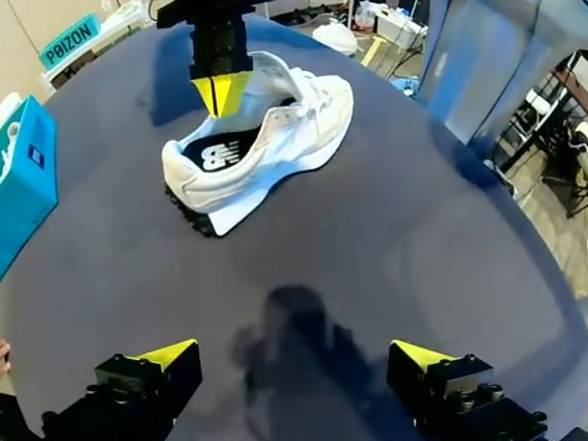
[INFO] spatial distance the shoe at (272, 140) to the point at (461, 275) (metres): 0.28
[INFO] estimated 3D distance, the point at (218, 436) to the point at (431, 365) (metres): 0.28
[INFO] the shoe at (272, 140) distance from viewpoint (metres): 0.25
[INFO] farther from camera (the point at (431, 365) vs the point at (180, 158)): point at (180, 158)
